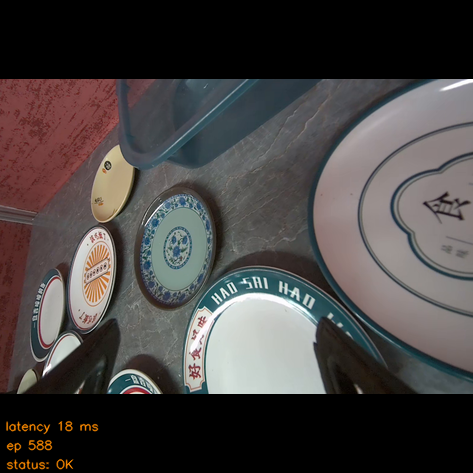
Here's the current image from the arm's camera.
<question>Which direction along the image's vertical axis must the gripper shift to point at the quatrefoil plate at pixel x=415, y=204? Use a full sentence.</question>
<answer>To face the quatrefoil plate at pixel x=415, y=204 head-on, the arm should shift in its camera frame up.</answer>
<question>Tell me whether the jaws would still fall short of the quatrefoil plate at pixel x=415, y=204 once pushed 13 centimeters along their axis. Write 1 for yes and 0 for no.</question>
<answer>0</answer>
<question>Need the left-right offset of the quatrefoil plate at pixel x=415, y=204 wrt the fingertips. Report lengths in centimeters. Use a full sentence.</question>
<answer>With respect to the gripper tips, the lateral displacement of the quatrefoil plate at pixel x=415, y=204 is 14.5 centimeters right.</answer>
